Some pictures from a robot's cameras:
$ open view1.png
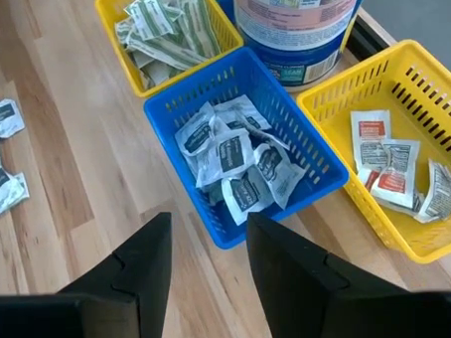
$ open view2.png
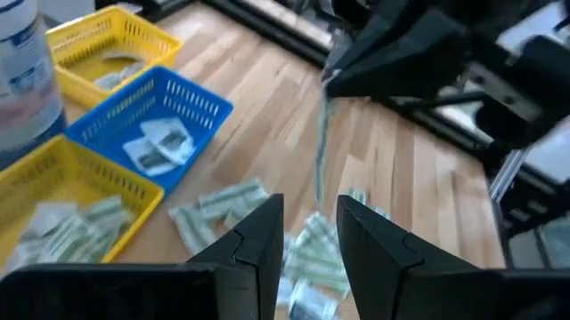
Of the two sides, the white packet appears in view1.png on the right.
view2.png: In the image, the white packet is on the left.
